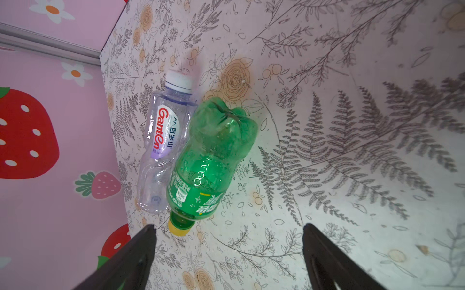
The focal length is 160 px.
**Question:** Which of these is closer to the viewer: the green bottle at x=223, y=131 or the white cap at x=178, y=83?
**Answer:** The green bottle, it seems.

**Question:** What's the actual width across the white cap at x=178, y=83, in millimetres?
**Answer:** Roughly 19 mm.

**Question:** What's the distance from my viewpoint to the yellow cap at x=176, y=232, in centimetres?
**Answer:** The camera is 19.5 cm from the yellow cap at x=176, y=232.

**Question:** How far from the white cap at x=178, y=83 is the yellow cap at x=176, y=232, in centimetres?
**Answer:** About 16.4 cm, straight-line.

